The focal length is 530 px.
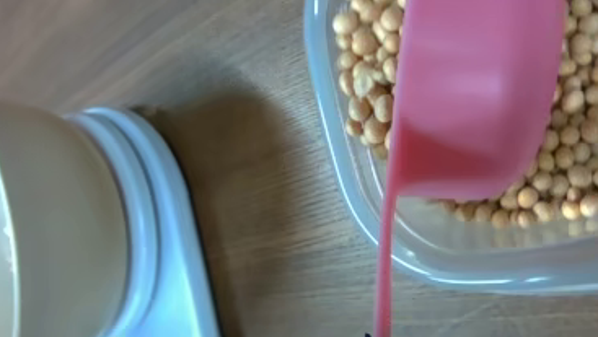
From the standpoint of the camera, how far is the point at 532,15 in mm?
106

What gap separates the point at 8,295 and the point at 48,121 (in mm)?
141

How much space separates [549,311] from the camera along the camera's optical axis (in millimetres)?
184

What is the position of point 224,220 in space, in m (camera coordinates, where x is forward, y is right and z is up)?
(0.309, -0.041, -0.030)

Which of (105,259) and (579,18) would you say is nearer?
(579,18)

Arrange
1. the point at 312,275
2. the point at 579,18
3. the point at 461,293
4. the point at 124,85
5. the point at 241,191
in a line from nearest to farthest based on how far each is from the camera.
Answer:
1. the point at 579,18
2. the point at 461,293
3. the point at 312,275
4. the point at 241,191
5. the point at 124,85

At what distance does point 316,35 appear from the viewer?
159 millimetres

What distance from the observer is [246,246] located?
297mm

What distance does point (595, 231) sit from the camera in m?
0.120

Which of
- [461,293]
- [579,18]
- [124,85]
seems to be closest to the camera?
[579,18]

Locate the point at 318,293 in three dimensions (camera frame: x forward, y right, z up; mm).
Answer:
(263, 10, -62)

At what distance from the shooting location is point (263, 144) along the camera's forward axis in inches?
11.20

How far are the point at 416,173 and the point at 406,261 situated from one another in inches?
1.46

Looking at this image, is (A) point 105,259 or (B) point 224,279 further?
(B) point 224,279

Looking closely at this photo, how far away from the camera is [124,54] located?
37.1cm

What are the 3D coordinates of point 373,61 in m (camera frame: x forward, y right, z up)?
(0.152, 0.022, 0.031)

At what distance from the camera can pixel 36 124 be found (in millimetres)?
284

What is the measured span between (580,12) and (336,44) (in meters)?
0.071

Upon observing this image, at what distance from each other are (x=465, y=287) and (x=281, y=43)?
0.175 m

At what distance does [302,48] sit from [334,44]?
0.105 m

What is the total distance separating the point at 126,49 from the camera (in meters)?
0.369

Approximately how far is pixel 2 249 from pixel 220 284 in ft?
0.520

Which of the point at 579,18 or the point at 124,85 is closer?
the point at 579,18
